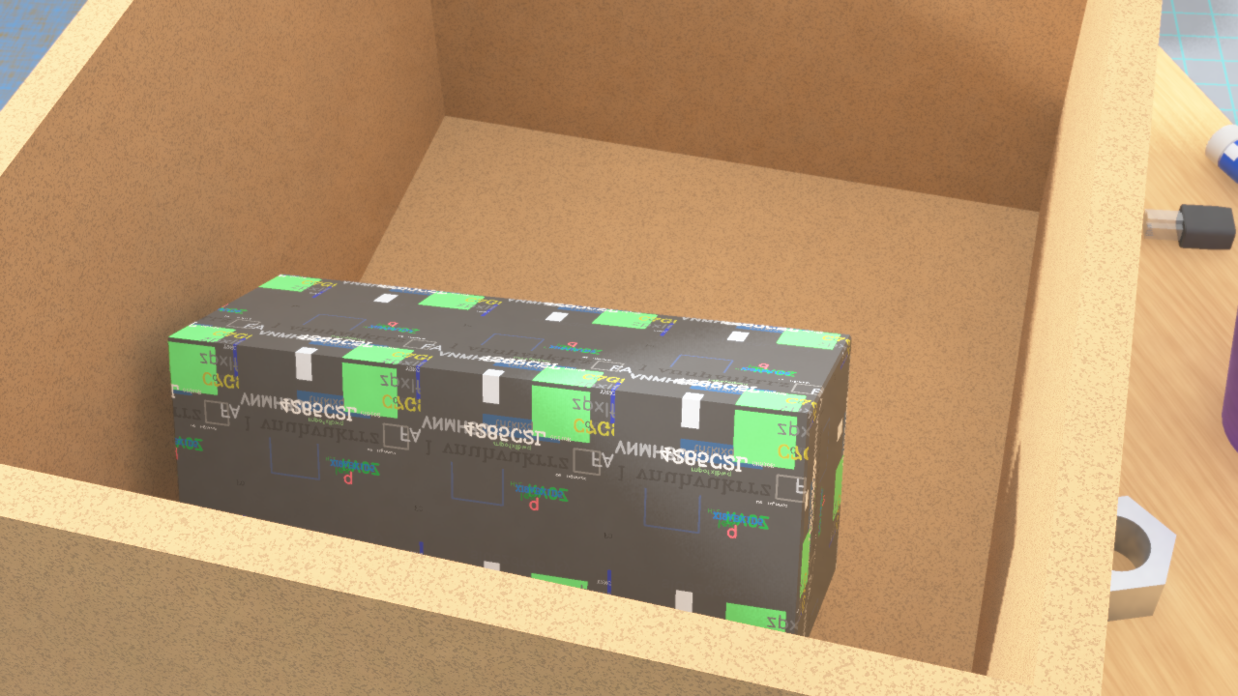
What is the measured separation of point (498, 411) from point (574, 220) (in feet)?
0.84

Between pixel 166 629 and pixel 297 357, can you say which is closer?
pixel 166 629

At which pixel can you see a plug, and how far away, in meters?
(1192,226), 0.708 meters

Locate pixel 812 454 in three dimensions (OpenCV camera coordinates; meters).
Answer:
(0.055, 0.030, 0.475)

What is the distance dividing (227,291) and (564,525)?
0.17m

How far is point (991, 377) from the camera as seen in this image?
0.67 metres

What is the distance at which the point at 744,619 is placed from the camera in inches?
19.16

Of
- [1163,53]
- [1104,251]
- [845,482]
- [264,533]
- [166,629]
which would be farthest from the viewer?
[1163,53]

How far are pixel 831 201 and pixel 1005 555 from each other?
265 millimetres

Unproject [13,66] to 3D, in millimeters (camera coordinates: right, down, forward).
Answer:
(-789, -367, 2177)

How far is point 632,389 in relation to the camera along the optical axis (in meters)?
0.48

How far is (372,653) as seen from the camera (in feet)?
1.19

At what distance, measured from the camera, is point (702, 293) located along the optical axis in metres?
0.70

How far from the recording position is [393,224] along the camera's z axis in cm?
73.3

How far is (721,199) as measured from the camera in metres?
0.74

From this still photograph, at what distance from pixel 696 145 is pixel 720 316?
10.0cm

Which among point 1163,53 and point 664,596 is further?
point 1163,53

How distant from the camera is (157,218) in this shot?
1.716 feet
